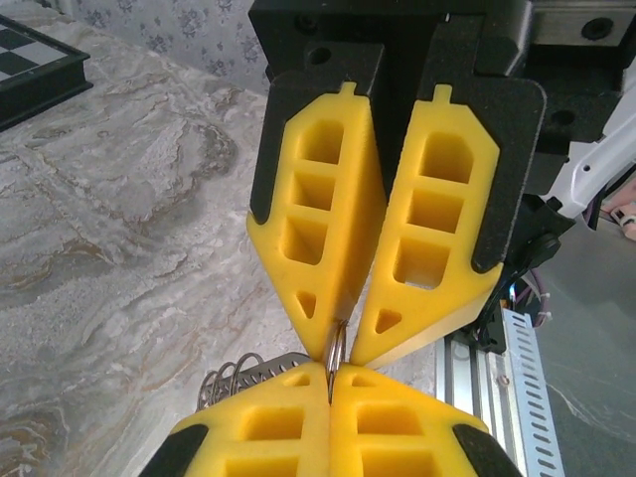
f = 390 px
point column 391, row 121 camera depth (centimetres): 12
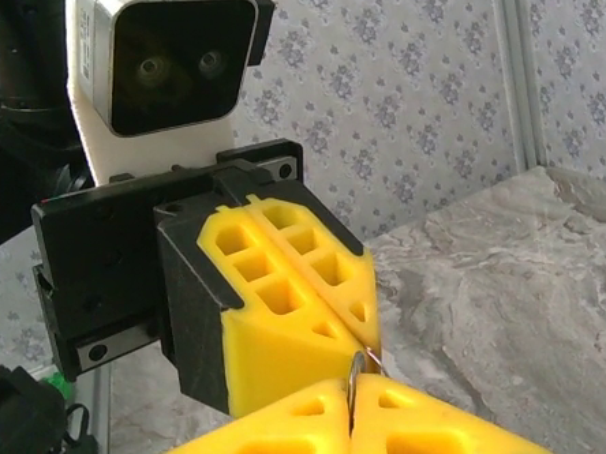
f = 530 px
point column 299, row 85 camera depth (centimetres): 75
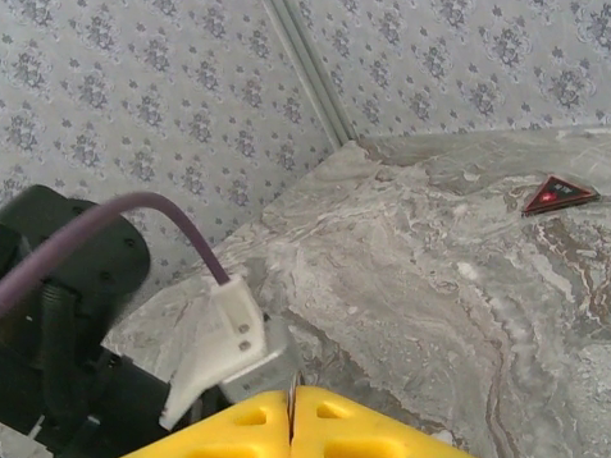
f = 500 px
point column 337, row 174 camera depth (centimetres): 81
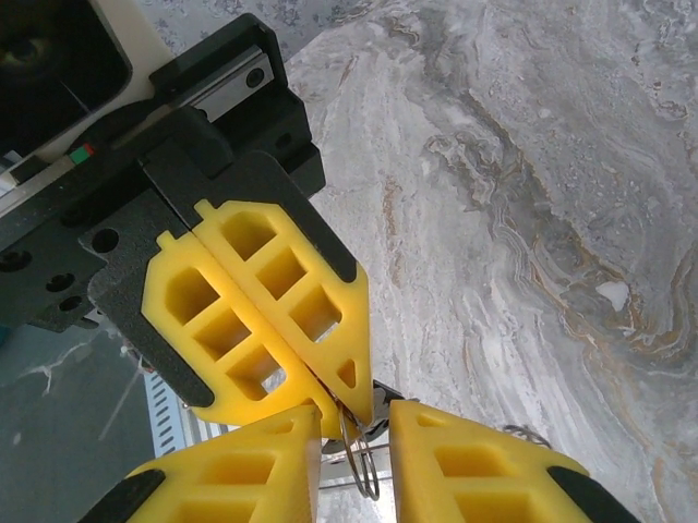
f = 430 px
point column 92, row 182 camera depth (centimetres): 10
